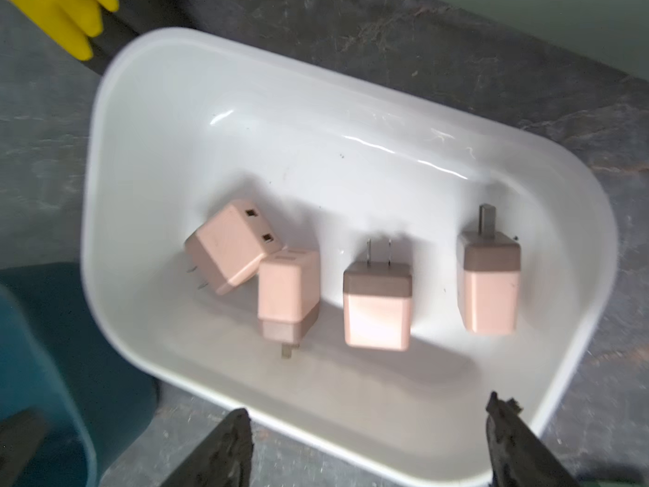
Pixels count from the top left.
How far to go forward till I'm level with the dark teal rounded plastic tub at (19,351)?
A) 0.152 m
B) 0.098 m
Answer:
A
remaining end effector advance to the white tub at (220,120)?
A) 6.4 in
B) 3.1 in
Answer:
A
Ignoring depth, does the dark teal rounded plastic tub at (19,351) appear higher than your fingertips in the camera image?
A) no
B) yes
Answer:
B
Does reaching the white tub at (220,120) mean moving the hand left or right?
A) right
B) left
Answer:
B
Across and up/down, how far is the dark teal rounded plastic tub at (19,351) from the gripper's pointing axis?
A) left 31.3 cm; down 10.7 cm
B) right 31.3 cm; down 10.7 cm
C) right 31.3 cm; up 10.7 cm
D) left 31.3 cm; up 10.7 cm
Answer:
A
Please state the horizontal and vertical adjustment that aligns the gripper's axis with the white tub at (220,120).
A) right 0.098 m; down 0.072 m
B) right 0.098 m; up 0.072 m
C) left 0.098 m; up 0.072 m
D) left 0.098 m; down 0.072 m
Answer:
C
